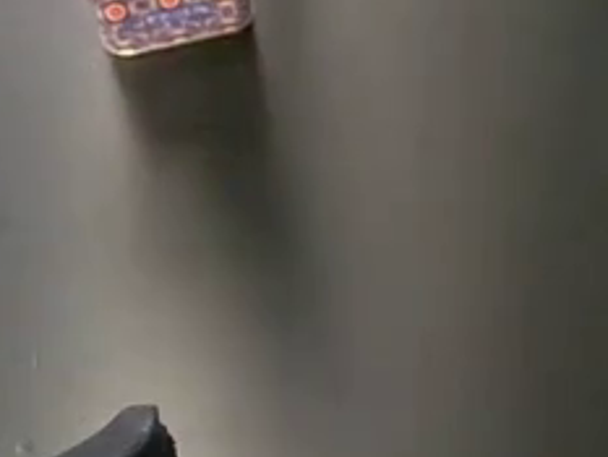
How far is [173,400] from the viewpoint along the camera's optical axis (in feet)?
0.947

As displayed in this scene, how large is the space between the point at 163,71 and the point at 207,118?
0.033 m

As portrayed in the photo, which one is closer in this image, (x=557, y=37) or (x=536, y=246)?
(x=536, y=246)

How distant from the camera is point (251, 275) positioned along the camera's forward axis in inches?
12.39

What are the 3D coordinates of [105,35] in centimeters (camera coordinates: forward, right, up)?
(36.5, -8.1, 7.9)

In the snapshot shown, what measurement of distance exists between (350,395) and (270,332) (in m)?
0.037

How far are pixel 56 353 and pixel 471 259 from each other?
0.502 feet

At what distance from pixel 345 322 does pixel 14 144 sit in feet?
0.510

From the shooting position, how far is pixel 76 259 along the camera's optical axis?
0.322 meters

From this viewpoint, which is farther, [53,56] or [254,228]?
[53,56]

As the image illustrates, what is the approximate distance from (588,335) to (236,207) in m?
0.141

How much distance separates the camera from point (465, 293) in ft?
1.004

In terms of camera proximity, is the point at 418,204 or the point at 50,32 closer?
the point at 418,204

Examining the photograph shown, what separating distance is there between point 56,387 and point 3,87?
14.2cm

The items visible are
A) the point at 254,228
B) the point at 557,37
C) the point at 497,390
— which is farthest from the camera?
the point at 557,37

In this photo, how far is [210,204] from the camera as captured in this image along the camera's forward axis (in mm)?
333

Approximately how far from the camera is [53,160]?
0.348 metres

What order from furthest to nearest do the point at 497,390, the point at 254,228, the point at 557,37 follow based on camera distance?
the point at 557,37, the point at 254,228, the point at 497,390

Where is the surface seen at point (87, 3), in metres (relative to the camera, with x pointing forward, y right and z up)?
(0.398, -0.096, 0.099)

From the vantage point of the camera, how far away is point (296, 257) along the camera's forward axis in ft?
1.044

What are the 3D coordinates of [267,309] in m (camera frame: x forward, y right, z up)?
(0.307, -0.013, -0.030)

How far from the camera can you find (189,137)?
1.154ft

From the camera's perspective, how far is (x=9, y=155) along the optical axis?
351 mm
